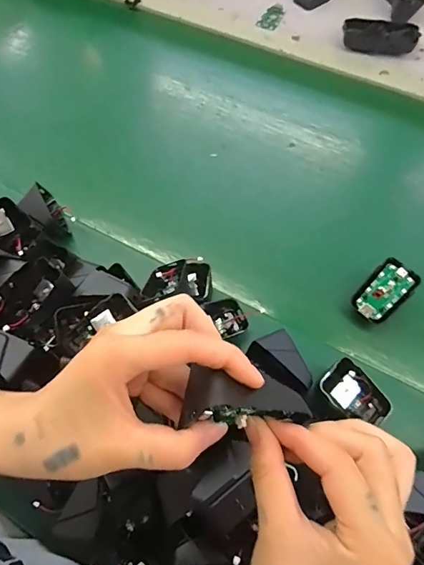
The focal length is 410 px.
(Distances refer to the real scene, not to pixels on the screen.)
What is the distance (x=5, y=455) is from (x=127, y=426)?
70mm

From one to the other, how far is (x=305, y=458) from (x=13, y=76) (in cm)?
86.2

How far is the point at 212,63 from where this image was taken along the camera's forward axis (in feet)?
2.301

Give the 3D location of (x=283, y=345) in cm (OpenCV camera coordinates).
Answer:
(7.1, 6.3, 40.8)

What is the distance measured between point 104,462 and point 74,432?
2.4 cm

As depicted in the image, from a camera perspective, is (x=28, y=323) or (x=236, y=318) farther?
(x=236, y=318)

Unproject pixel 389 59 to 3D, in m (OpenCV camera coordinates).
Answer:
(0.273, -0.343, 0.632)

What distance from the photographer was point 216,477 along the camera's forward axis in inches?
12.20

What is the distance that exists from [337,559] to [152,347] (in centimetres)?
12.9

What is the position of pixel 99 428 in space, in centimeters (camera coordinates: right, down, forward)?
(-5.6, 7.2, 20.1)

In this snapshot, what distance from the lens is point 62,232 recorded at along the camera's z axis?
1.630 ft

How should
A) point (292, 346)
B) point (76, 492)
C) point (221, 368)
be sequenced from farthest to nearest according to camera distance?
point (292, 346) → point (76, 492) → point (221, 368)

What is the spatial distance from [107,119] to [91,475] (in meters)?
0.725

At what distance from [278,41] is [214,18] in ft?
0.404

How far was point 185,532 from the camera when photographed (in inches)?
14.13

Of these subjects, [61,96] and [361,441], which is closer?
[361,441]

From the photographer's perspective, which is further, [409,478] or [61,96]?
[61,96]

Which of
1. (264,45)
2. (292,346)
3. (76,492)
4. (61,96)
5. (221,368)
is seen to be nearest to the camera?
(221,368)

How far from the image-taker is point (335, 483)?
0.649 feet

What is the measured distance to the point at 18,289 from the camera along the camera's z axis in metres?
0.411

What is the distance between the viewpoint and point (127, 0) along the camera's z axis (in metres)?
0.702

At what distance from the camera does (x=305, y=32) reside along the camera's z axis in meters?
0.664

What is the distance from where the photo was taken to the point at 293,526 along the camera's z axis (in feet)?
0.662
